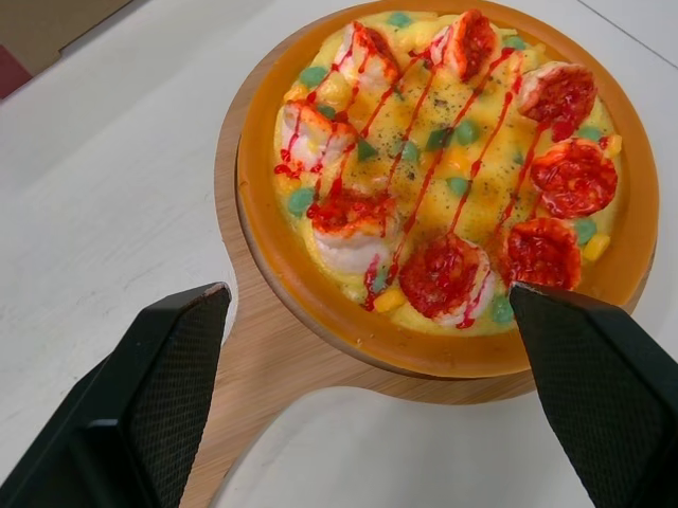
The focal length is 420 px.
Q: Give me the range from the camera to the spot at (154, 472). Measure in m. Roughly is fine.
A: Close to 0.06 metres.
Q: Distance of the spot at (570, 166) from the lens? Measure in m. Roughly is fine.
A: 0.16 metres, roughly.
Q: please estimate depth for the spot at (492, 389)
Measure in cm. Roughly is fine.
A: About 16 centimetres from the camera.
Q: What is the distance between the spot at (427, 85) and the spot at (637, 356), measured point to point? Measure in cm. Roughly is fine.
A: Looks like 14 centimetres.
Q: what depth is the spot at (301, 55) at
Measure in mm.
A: 177 millimetres, roughly.
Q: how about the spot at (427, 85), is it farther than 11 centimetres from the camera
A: yes
